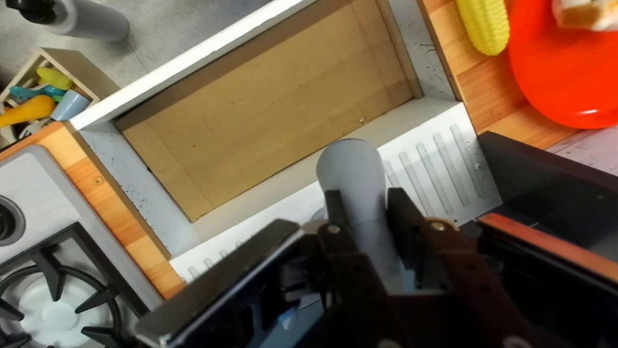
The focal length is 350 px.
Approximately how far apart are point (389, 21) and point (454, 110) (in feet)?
0.426

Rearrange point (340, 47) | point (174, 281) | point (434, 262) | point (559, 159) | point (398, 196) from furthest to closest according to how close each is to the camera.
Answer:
point (340, 47), point (174, 281), point (559, 159), point (398, 196), point (434, 262)

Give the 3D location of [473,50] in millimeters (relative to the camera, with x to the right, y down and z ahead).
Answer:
(146, -110, 314)

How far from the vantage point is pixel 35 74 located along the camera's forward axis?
2.341ft

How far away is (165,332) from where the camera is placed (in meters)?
0.081

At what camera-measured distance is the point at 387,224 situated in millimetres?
165

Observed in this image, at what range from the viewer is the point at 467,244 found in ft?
0.385

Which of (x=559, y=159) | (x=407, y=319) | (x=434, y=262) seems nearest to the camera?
(x=407, y=319)

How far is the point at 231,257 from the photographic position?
0.109 meters

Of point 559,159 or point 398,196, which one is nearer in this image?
point 398,196

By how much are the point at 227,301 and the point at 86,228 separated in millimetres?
292

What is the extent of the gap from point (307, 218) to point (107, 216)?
18.9cm

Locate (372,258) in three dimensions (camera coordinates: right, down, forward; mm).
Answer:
(27, 35, 147)

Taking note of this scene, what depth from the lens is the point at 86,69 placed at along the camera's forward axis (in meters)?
0.778

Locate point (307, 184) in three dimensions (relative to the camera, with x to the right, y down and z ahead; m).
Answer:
(-0.001, 0.010, 0.346)

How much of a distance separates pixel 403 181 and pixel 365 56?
154 mm

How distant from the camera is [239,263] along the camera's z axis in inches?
4.17

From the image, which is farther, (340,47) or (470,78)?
(340,47)

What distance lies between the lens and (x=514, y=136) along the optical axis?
33.9 centimetres

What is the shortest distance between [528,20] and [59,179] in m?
0.427

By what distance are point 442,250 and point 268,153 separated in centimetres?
33.1

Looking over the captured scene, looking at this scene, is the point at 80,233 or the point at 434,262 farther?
the point at 80,233

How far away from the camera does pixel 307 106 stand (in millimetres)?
413
